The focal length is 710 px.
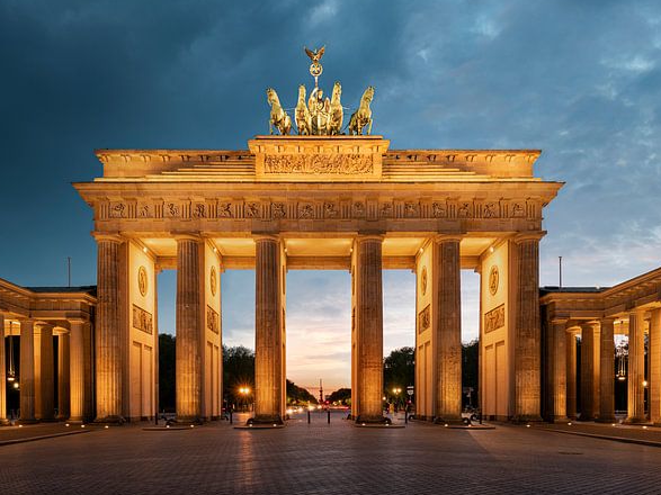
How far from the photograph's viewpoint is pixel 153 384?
53.6 metres

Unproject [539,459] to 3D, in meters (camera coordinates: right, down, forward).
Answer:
(6.09, 6.17, 20.82)

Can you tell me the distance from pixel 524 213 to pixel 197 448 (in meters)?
29.1

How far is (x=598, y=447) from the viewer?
2622 cm

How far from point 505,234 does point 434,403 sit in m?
12.2

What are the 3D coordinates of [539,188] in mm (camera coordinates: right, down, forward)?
(13587, -3847, 46218)

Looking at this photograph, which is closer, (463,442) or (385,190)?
(463,442)

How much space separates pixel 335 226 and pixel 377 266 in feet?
12.6

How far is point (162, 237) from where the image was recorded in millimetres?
47831

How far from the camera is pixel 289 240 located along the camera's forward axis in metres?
49.9

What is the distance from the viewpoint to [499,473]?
17.3 metres

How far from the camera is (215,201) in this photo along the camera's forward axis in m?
46.8

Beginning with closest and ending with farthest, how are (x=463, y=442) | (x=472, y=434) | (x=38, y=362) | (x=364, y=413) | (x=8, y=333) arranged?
1. (x=463, y=442)
2. (x=472, y=434)
3. (x=364, y=413)
4. (x=38, y=362)
5. (x=8, y=333)

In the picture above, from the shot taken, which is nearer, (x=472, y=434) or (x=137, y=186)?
(x=472, y=434)

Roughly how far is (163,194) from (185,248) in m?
3.81

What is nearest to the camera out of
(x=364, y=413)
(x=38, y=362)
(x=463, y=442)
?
(x=463, y=442)

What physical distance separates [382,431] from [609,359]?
74.5ft

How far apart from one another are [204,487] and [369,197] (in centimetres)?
3368

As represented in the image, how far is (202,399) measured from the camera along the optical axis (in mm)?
47552

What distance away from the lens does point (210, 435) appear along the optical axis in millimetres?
33343

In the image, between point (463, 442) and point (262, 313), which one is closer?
point (463, 442)

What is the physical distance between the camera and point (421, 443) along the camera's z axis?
90.4 ft

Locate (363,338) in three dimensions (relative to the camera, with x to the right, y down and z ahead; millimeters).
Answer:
(2120, 5900, 46285)
